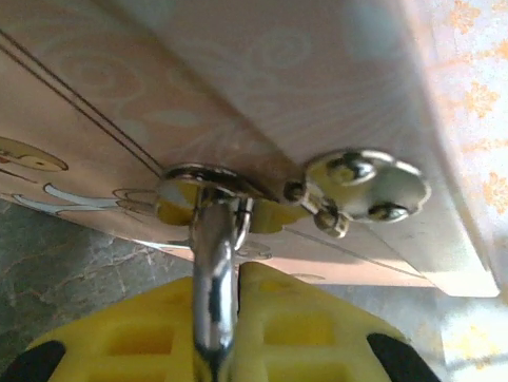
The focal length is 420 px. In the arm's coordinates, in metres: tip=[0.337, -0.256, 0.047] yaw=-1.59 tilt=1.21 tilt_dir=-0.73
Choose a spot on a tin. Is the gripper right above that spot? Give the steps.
Tin: pixel (206, 18)
Where the gripper would land: (117, 287)
Gap right in the image ≈ -0.061 m (measured parallel to the ground, though from here the point appears right of the landing spot)
Gap up in the image ≈ 0.022 m
Image right, in the arm's axes = (cos(yaw), sin(yaw)) = (cos(-1.59), sin(-1.59)) = (-0.019, -1.000)
Image up, in the arm's axes = (-sin(yaw), cos(yaw)) = (1.000, -0.019)
Move = gap right × image right + gap up × image up = -0.061 × (-0.019, -1.000) + 0.022 × (1.000, -0.019) = (0.023, 0.061) m
Goal = tip + move = (0.337, -0.256) + (0.023, 0.061) = (0.360, -0.195) m
Length of the move = √(0.023² + 0.061²) = 0.065 m
Lined up (within 0.02 m)? 0.065 ≥ 0.02, so no
